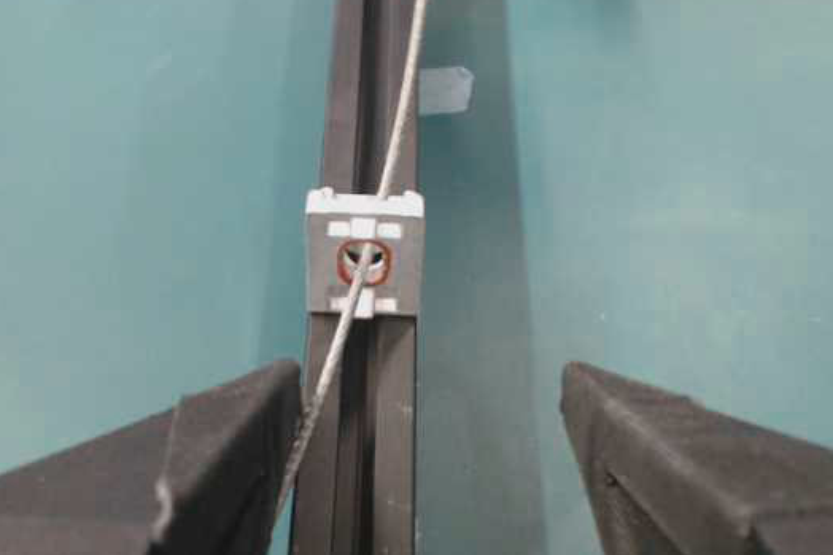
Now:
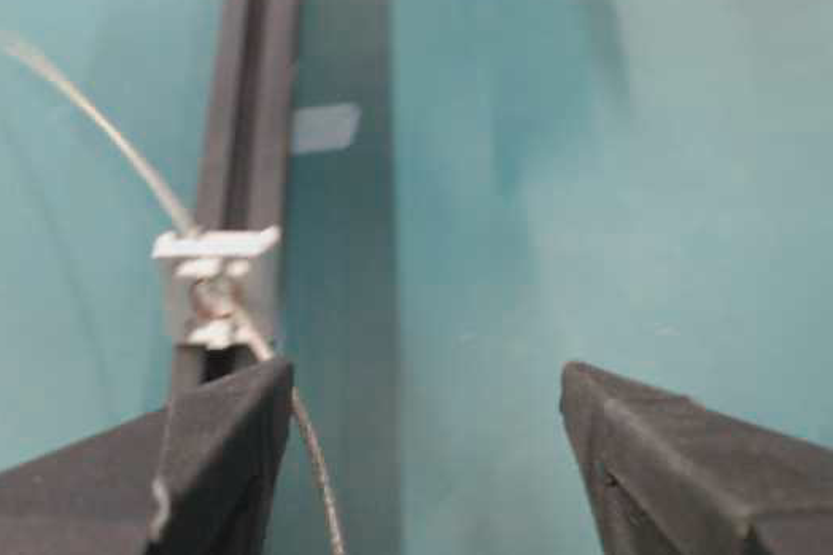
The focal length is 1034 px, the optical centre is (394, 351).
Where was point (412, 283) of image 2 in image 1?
[542, 257]
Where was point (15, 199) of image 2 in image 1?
[115, 161]
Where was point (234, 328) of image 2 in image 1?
[380, 296]
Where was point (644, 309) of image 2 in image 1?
[795, 290]
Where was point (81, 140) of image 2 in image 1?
[184, 100]
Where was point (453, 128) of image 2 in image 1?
[578, 93]
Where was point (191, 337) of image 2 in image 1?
[334, 305]
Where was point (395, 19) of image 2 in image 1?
out of view
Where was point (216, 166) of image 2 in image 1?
[346, 123]
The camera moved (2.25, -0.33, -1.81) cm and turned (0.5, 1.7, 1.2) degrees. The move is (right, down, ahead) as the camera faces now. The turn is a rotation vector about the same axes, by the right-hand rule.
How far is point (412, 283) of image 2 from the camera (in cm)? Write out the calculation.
In image 1: (542, 257)
Lens distortion: small
Corrected for the turn = (542, 257) rotated by (-0.5, -1.7, -1.2) degrees = (509, 264)
Parallax in x = 509 − 412 = 97 px
Pixels from centre = 509 − 394 = 115 px
Depth = (focal length × move right − pixels from centre × move ahead) / parallax = (1034 × 2.25 − 115 × (-1.81)) / 97 = (2326.5 − (-208.15)) / 97 = 2534.65 / 97 = 26.1 cm
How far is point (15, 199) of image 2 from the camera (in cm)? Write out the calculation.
In image 1: (115, 161)
Lens distortion: small
Corrected for the turn = (115, 161) rotated by (-0.5, -1.7, -1.2) degrees = (78, 175)
Parallax in x = 78 − 15 = 63 px
Pixels from centre = 78 − 394 = -316 px
Depth = (focal length × move right − pixels from centre × move ahead) / parallax = (1034 × 2.25 − (-316) × (-1.81)) / 63 = (2326.5 − 571.96) / 63 = 1754.54 / 63 = 27.8 cm
